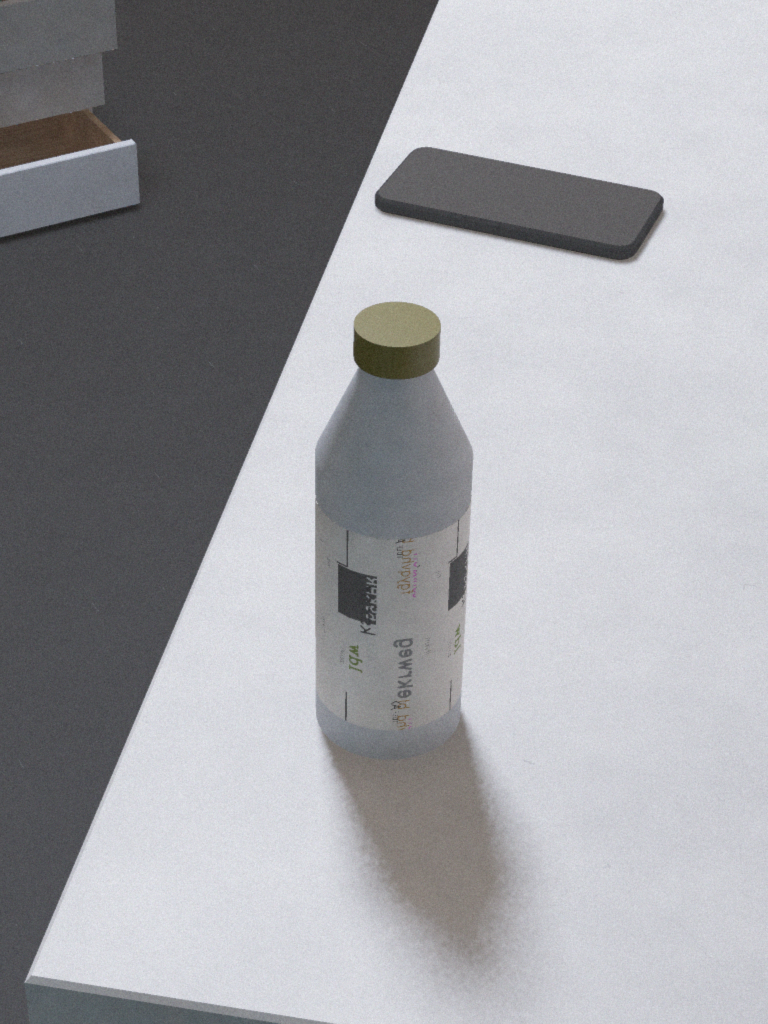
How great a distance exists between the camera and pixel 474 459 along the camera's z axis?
0.972 m

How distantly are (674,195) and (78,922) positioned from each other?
23.88 inches

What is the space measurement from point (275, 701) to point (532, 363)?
0.905 feet

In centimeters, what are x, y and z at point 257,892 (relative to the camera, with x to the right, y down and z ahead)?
(-4.5, 13.5, 75.3)

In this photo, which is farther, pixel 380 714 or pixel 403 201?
pixel 403 201

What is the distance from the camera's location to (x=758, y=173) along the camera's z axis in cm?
120.5

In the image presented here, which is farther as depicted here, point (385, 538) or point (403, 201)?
point (403, 201)

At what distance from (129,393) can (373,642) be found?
1.404m

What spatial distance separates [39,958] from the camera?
0.727 metres

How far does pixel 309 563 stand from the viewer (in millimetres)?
907

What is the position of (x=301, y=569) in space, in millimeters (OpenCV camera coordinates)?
(-35, 24, 904)

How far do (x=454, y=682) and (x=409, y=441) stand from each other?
0.116m

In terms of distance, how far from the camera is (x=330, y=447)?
0.747 metres

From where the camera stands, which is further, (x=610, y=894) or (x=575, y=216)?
(x=575, y=216)

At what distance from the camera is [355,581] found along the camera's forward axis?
762 millimetres

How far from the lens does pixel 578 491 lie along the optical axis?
0.953 m

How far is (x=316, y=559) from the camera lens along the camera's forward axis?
0.780 m
